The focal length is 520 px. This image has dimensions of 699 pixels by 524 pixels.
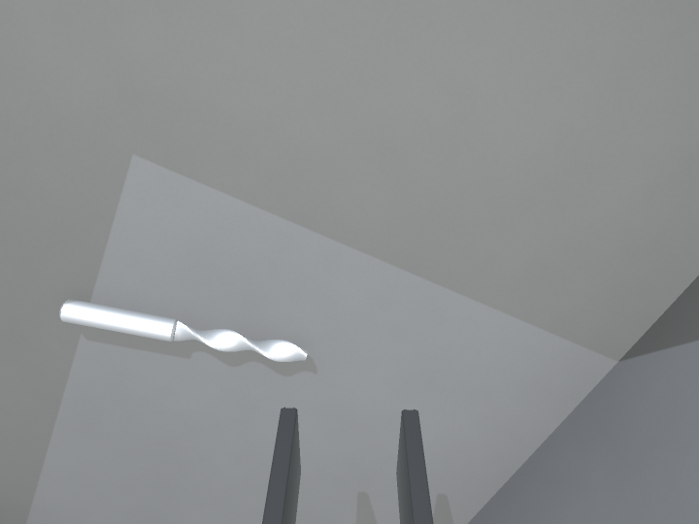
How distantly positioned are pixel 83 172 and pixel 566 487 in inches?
6.75

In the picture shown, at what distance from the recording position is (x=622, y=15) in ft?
0.39

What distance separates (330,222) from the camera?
0.14 meters

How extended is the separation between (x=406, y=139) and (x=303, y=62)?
1.23 inches

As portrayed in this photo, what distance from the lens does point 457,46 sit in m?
0.12

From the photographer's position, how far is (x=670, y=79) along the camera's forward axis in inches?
4.94

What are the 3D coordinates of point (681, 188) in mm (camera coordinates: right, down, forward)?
(88, -20, 139)

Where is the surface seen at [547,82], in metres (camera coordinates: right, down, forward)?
(0.048, -0.043, 0.126)

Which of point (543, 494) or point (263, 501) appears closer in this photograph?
point (543, 494)

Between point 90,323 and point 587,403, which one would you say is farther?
point 587,403

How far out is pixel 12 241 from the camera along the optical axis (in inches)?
5.75

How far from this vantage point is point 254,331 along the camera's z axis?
6.35 inches

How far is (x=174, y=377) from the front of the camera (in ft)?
0.56

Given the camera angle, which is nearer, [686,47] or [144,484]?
[686,47]

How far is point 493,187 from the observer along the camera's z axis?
0.14 m

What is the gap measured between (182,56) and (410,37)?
5.4 centimetres
